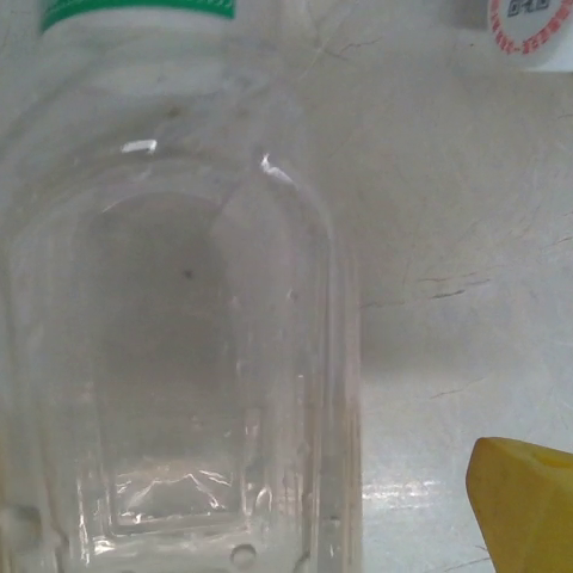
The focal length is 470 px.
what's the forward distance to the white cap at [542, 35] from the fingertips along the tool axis 1.1 in
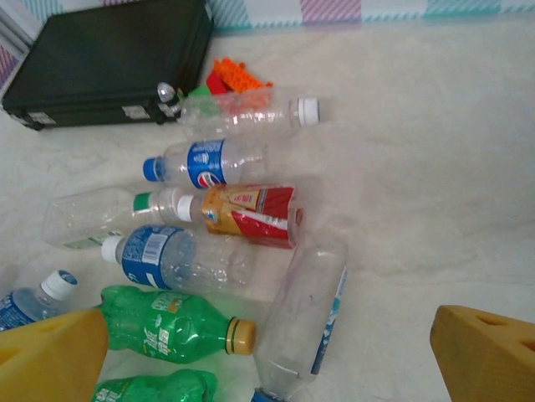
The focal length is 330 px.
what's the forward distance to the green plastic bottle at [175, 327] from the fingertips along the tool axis 5.5 in
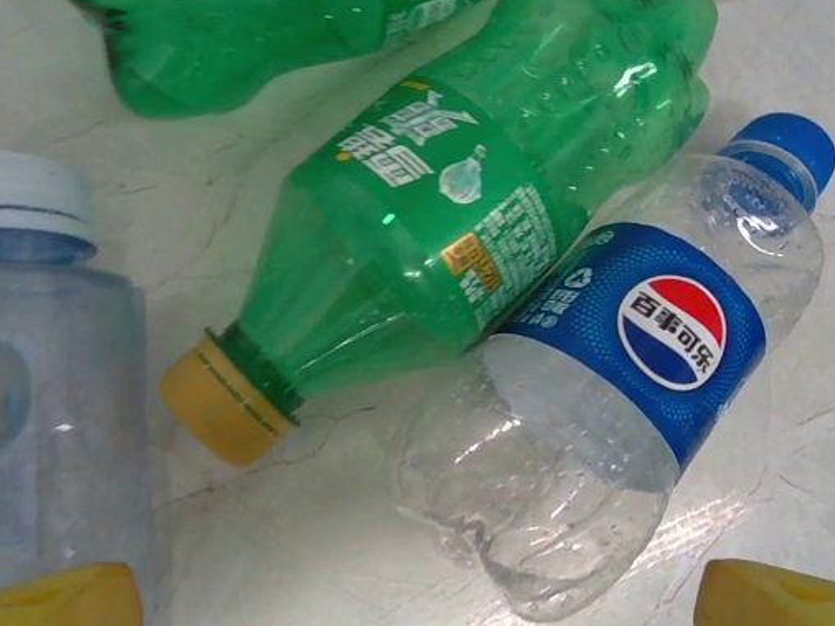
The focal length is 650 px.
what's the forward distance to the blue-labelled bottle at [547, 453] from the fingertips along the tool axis 1.8 in
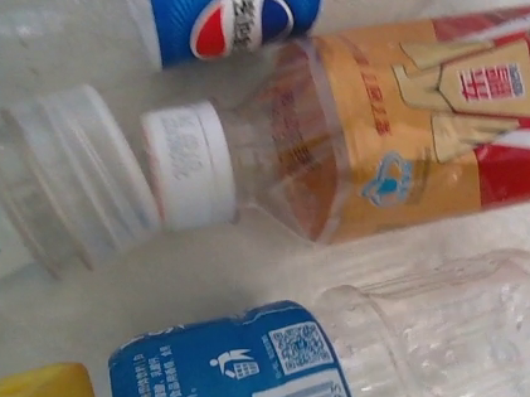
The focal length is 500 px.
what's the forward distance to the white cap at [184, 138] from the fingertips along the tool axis 1.5 in
